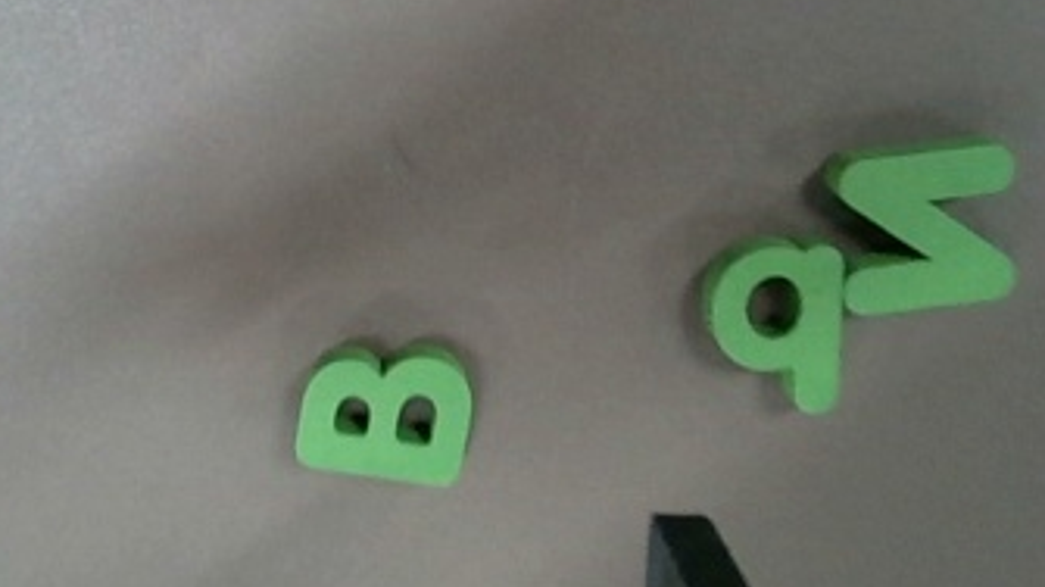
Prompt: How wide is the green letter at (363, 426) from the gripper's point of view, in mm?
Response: roughly 22 mm

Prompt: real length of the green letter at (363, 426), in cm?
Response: roughly 3.1 cm

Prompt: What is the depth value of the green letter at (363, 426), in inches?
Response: roughly 9.0 in

